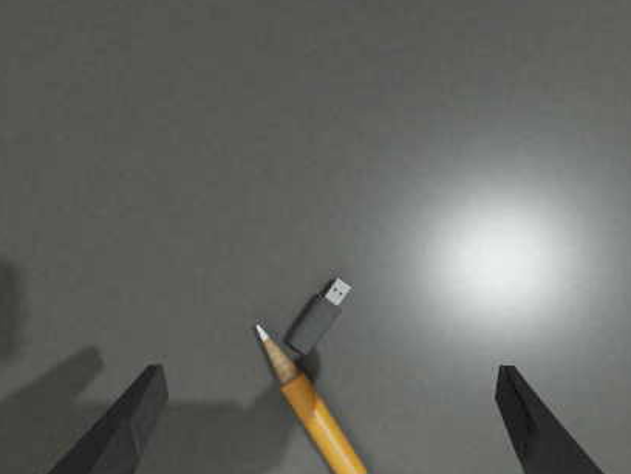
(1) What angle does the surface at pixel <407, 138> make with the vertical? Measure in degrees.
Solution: 90°
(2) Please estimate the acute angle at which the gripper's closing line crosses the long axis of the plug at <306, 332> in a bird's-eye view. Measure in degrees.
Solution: 54°
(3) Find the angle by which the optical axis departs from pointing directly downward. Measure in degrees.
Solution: 5°
